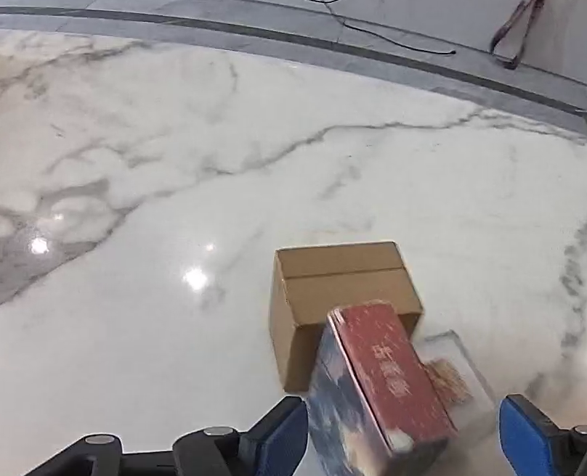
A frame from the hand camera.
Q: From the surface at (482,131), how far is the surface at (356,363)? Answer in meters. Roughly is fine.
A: 0.34 m
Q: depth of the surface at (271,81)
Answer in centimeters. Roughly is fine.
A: 47 cm
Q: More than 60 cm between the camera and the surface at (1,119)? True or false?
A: False
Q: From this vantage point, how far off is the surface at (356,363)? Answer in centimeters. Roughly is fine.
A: 17 cm
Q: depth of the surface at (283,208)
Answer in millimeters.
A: 351 mm
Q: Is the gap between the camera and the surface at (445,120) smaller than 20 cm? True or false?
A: False
